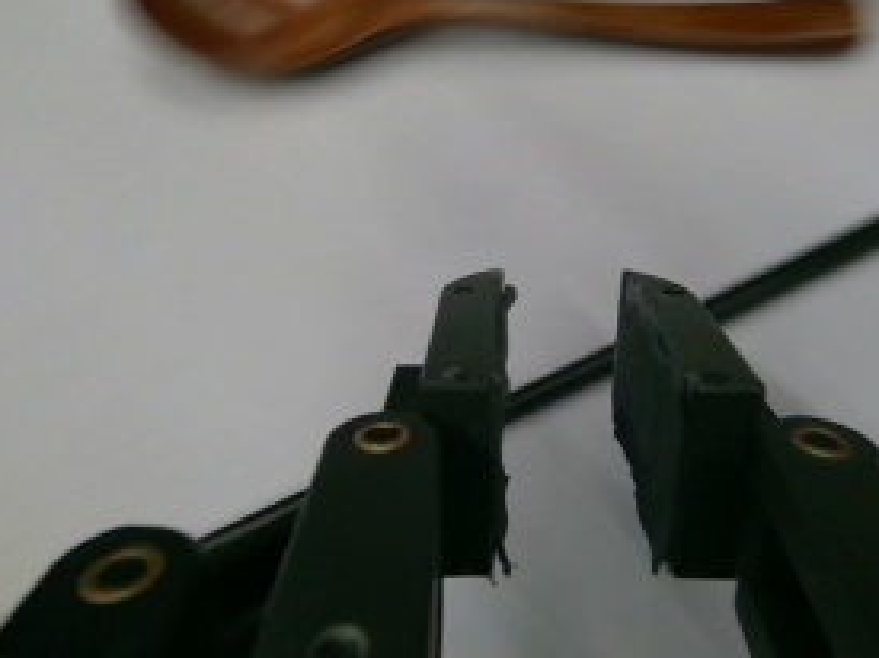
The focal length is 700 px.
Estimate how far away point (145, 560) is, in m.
0.057
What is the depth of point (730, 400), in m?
0.070
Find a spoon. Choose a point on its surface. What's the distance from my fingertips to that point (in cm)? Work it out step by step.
Where the fingertips would meet: pixel (546, 315), depth: about 11.2 cm
Spoon: pixel (273, 11), depth: about 17.2 cm
Ahead = object depth - fingertip depth = 17.2 - 11.2 = 6.0 cm
Right of the fingertips: about -6.3 cm
Down from the fingertips: about -7.2 cm
Distance = sqrt(ahead^2 + right^2 + down^2) = sqrt(6.0^2 + (-6.3)^2 + (-7.2)^2) = 11.3 cm
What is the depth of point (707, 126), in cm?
15.8
